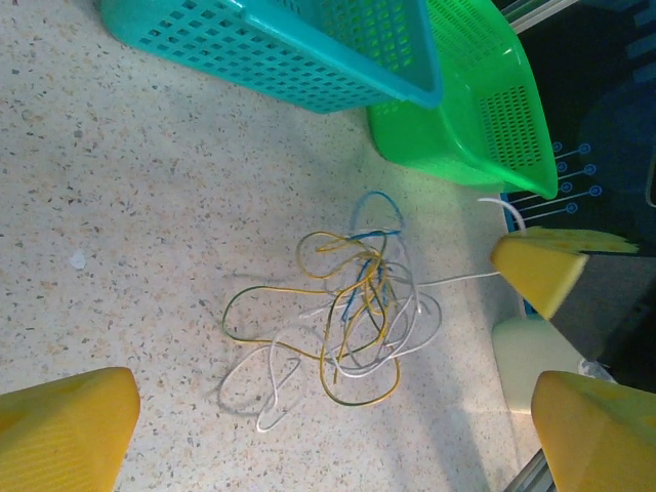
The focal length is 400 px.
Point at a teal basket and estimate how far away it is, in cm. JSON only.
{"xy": [322, 55], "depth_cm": 22.1}
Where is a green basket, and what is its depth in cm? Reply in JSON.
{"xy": [486, 140], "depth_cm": 65.6}
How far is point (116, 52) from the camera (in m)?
0.244
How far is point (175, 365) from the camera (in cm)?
22.9
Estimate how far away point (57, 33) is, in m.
0.222
